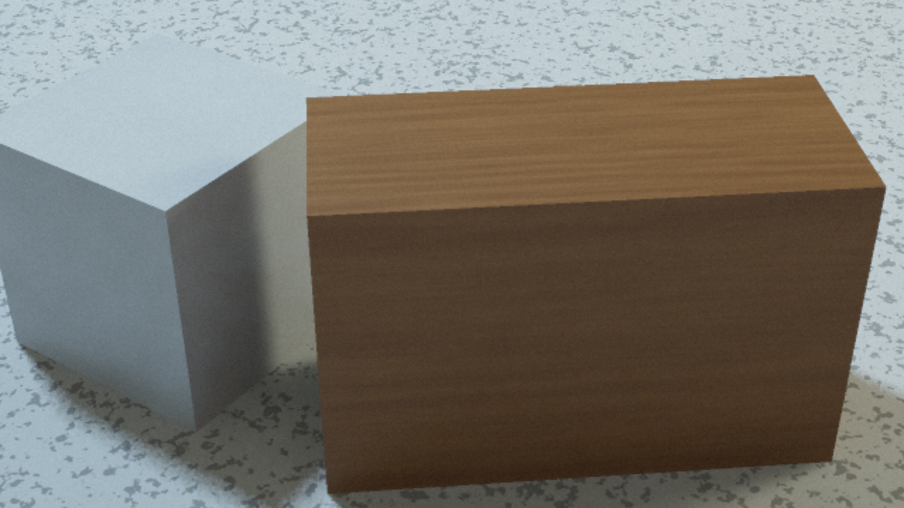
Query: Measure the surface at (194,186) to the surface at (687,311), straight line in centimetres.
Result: 8.7
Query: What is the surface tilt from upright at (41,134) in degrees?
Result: 90
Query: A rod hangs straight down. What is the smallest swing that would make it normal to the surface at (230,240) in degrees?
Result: 90
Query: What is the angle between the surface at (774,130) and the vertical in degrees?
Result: 90
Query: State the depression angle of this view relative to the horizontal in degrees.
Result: 34
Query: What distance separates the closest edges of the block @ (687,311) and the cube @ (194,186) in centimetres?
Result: 0.6
